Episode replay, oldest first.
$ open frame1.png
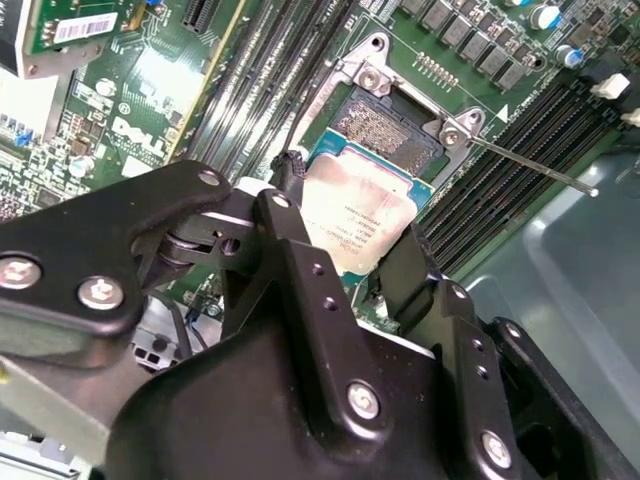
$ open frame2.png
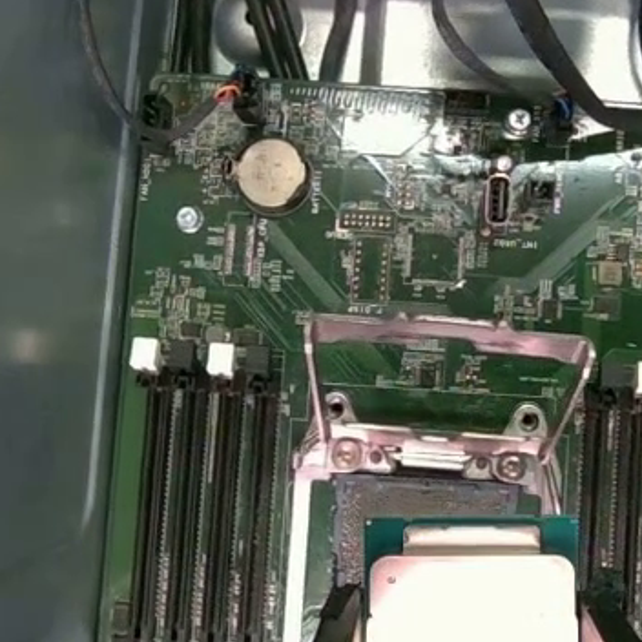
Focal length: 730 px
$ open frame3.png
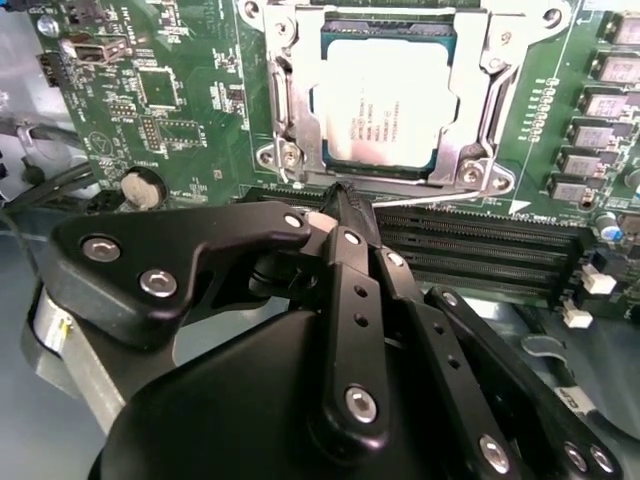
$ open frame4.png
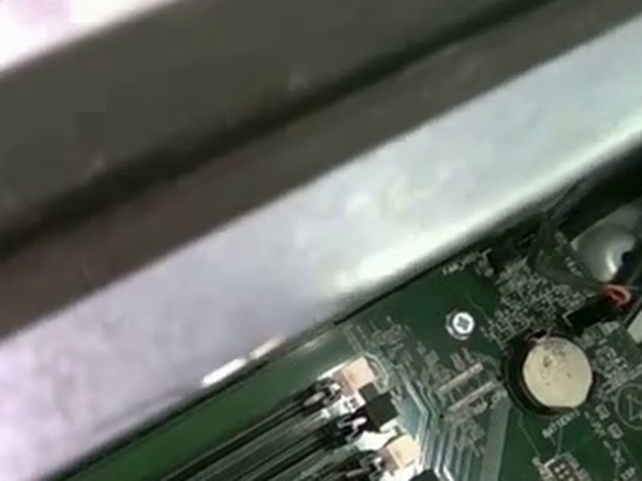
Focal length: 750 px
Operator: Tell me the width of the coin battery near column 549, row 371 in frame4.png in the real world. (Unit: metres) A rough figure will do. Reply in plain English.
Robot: Measured across, the coin battery near column 549, row 371 in frame4.png comes to 0.02 m.
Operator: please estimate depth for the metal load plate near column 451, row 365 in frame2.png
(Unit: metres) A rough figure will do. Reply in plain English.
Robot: In camera coordinates, the metal load plate near column 451, row 365 in frame2.png has a depth of 0.21 m.
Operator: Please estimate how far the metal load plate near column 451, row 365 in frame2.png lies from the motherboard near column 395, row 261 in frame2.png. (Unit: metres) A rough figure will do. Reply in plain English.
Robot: The distance from the metal load plate near column 451, row 365 in frame2.png to the motherboard near column 395, row 261 in frame2.png is 0.03 m.
